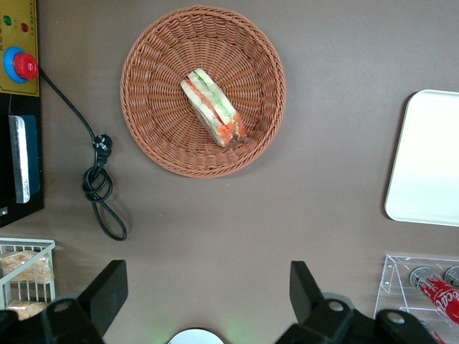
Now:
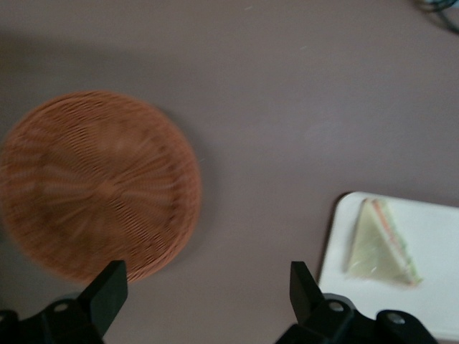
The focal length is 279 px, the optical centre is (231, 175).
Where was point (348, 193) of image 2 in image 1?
[416, 92]
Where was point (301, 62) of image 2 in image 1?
out of view
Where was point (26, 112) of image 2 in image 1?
[134, 37]
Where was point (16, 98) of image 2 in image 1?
[127, 26]
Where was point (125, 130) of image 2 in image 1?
[216, 44]
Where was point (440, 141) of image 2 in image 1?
out of view
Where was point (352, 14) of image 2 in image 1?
out of view
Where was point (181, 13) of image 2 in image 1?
out of view
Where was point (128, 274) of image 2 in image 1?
[226, 168]
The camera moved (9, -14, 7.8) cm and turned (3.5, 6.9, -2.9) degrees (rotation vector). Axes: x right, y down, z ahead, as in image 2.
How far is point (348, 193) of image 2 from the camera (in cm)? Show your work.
Same point in image 1: (416, 92)
Lens distortion: small
With the camera's turn undone = (416, 92) rotated by (-3.5, -6.9, 2.9) degrees = (372, 123)
Parallax in y = 123 − 193 = -70 px
Pixels from centre = 123 − 175 = -52 px
Depth = (focal length × move down − pixels from centre × move ahead) ÷ parallax = (279 × (-14) − (-52) × 7.8) ÷ (-70) = (-3906 − (-405.6)) ÷ (-70) = -3500.4 ÷ (-70) = 50.0 cm
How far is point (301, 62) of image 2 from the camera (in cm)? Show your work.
Same point in image 1: out of view, so can't triangulate
Depth ≈ 45.9 cm
